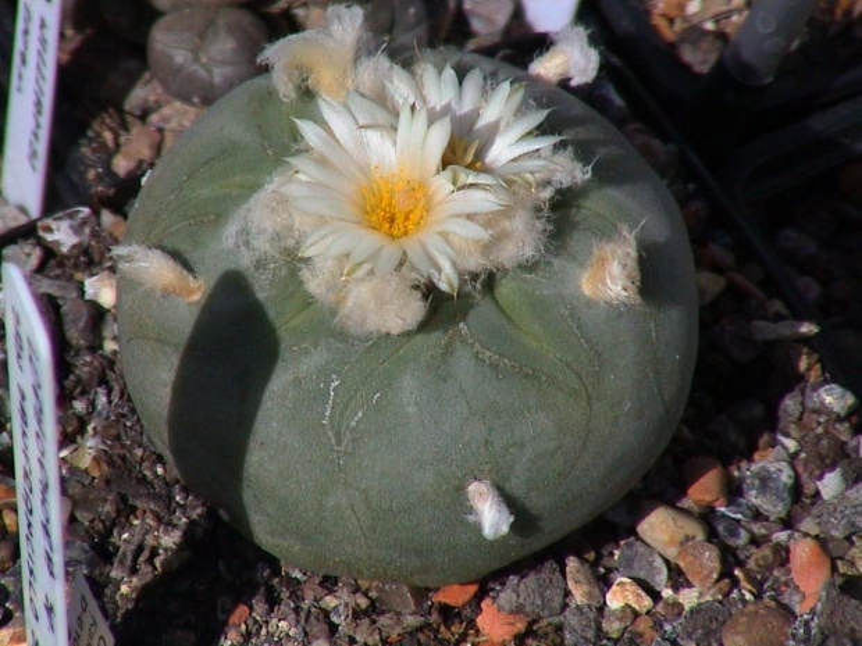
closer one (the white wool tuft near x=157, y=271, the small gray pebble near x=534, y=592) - the white wool tuft
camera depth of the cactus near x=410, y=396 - 19 centimetres
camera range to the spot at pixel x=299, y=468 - 20 centimetres
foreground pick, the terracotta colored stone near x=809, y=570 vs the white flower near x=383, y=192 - the white flower
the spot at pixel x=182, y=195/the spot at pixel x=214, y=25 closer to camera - the spot at pixel x=182, y=195
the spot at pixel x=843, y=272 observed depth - 30 centimetres
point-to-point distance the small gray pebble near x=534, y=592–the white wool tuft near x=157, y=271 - 8 centimetres
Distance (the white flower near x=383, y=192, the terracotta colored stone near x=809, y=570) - 10 centimetres
